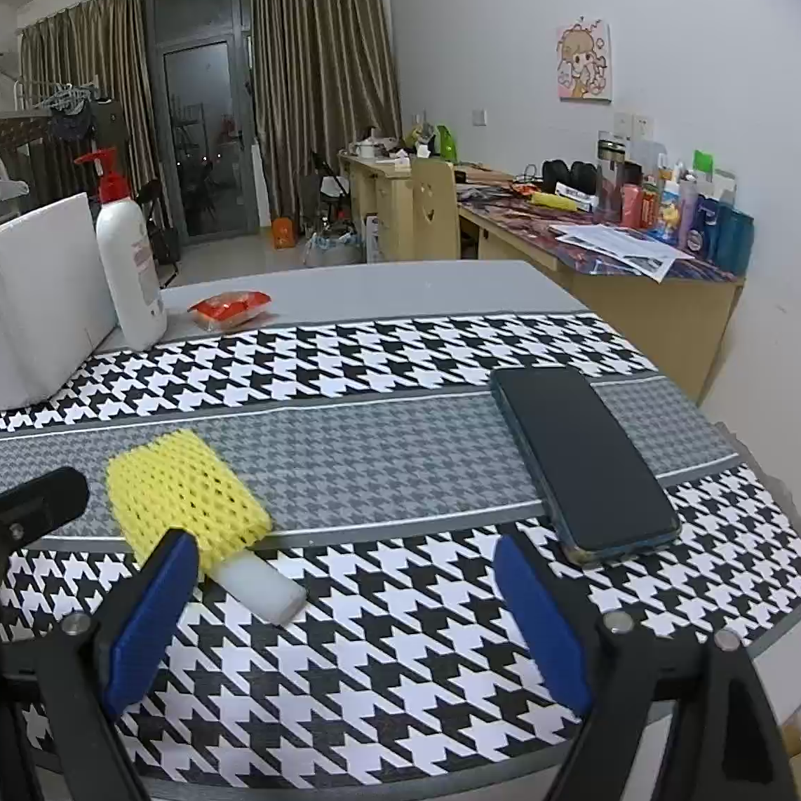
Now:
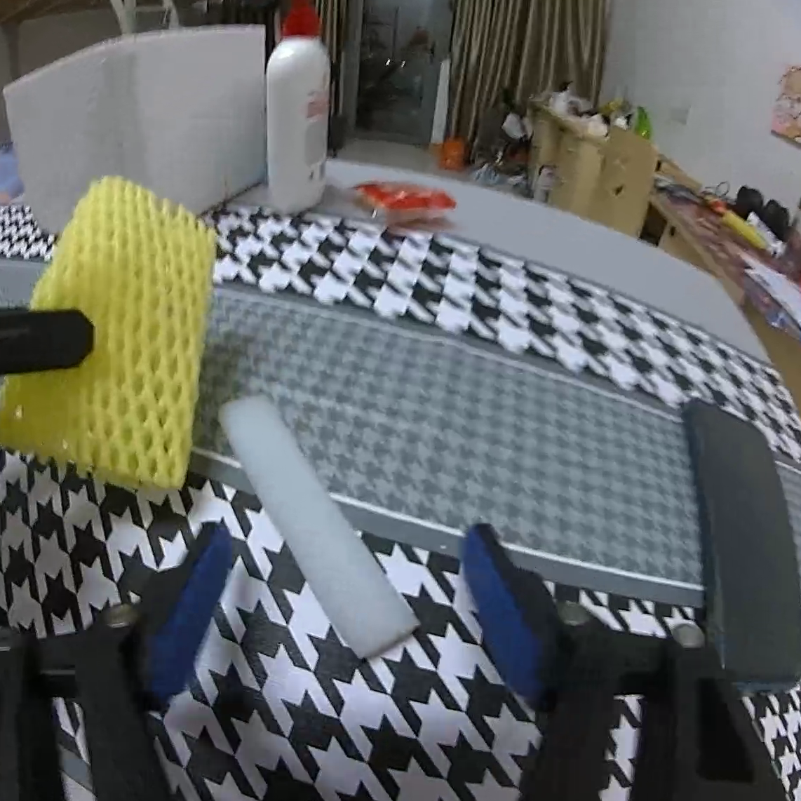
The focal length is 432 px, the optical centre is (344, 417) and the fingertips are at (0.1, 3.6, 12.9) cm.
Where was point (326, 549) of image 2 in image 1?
[231, 566]
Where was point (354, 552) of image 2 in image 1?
[253, 564]
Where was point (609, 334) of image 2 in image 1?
[414, 351]
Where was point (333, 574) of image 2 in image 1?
[243, 582]
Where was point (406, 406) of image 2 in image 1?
[262, 463]
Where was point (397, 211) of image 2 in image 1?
[225, 321]
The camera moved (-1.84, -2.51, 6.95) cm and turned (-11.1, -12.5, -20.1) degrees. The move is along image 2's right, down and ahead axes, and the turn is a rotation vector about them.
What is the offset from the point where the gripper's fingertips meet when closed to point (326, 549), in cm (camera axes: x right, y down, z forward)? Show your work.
Match in image 1: (231, 566)
Lens distortion: small
Corrected for the turn = (231, 566) rotated by (11.1, 12.5, 20.1) degrees = (302, 447)
Parallax in y = 447 - 549 = -102 px
Pixels from centre = 447 - 417 = 30 px
Depth = (focal length · move down - pixels from centre · move ahead) / parallax = (432 · (-2.51) - 30 · 6.95) / (-102) = (-1084.32 - 208.5) / (-102) = -1292.82 / (-102) = 12.7 cm
Right of the camera ≈ -0.6 cm
Down from the camera ≈ 4.0 cm
Offset = (right, down, depth) - fingertips = (-0.6, 4.0, 12.7) - (0.1, 3.6, 12.9) = (-0.7, 0.4, -0.2) cm
Between the fingers? yes
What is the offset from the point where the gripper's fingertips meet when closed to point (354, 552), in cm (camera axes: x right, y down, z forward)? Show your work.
Match in image 1: (253, 564)
Lens distortion: small
Corrected for the turn = (253, 564) rotated by (11.1, 12.5, 20.1) degrees = (321, 453)
Parallax in y = 453 - 552 = -99 px
Pixels from centre = 453 - 417 = 36 px
Depth = (focal length · move down - pixels from centre · move ahead) / parallax = (432 · (-2.51) - 36 · 6.95) / (-99) = (-1084.32 - 250.2) / (-99) = -1334.52 / (-99) = 13.5 cm
Right of the camera = (x - centre x) · depth / focal length = (354 - 344) · 13.5 / 432 = 0.3 cm
Down from the camera = (y - centre y) · depth / focal length = (552 - 417) · 13.5 / 432 = 4.2 cm
Offset = (right, down, depth) - fingertips = (0.3, 4.2, 13.5) - (0.1, 3.6, 12.9) = (0.2, 0.6, 0.6) cm
Between the fingers? yes
